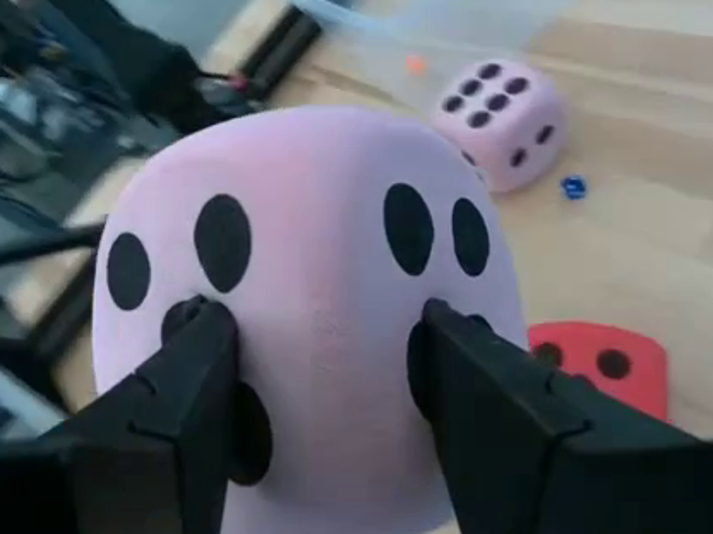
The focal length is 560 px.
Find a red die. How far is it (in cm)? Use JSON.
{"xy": [600, 353], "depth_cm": 30.2}
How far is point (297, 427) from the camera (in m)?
0.091
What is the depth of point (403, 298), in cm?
10.0
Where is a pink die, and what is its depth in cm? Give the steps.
Pixel: (497, 113)
Opposite edges: (465, 73), (548, 166)
Apparent size = √((548 - 465)² + (166 - 73)²) = 125 px
Physical size ≈ 10.1 cm
Depth = focal length · physical size / apparent size = 560 · 10.1 / 125 = 45.2 cm
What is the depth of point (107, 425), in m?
0.061
